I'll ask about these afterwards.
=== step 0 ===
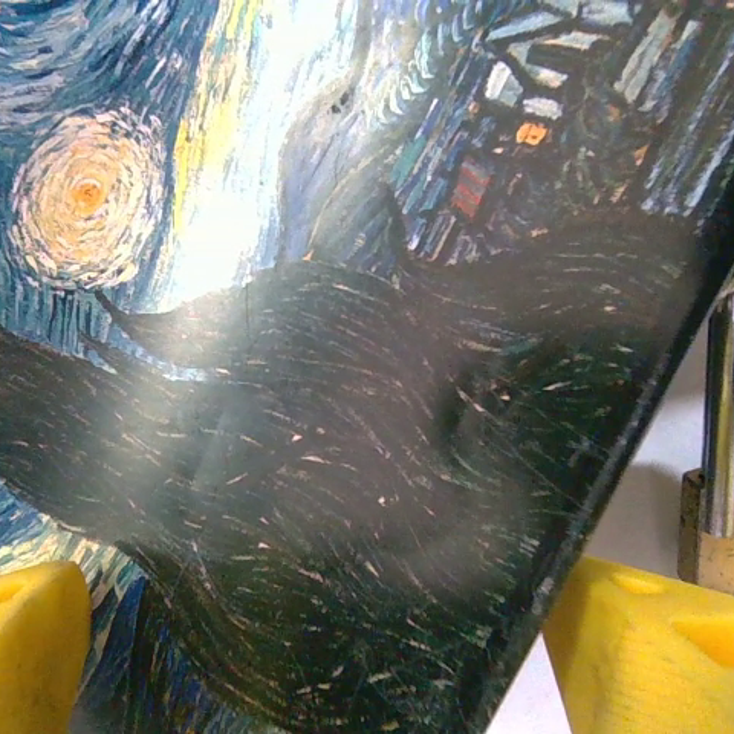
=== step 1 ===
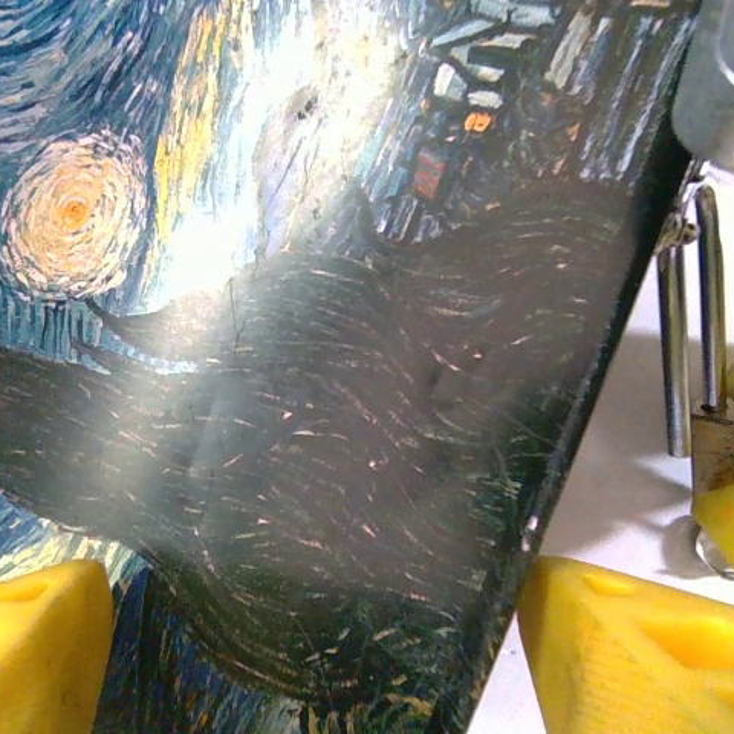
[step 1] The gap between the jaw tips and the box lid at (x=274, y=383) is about 3 cm.
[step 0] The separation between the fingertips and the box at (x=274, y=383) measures 3 cm.
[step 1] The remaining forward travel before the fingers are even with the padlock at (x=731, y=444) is 4 cm.
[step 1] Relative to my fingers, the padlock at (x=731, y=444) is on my right.
